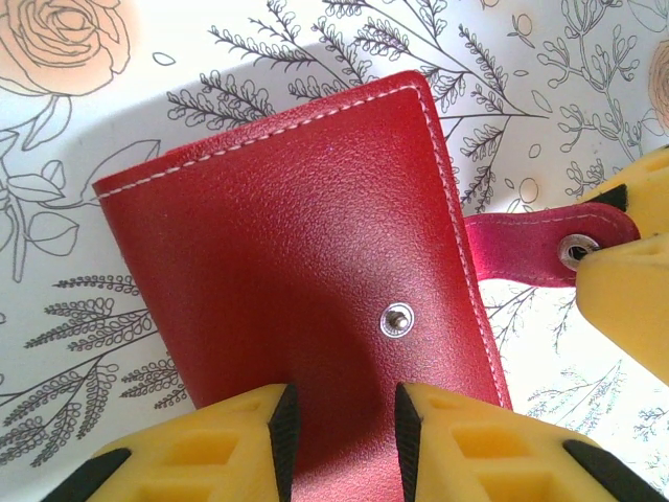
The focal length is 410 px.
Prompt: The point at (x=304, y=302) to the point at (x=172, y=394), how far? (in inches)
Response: 1.6 in.

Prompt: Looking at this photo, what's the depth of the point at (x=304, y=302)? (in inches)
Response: 3.5 in.

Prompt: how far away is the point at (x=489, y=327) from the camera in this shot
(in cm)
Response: 10.3 cm.

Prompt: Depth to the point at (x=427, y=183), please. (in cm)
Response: 9.0 cm.

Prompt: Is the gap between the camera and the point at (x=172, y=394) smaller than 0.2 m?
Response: Yes.

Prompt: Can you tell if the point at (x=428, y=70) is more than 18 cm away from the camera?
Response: No.

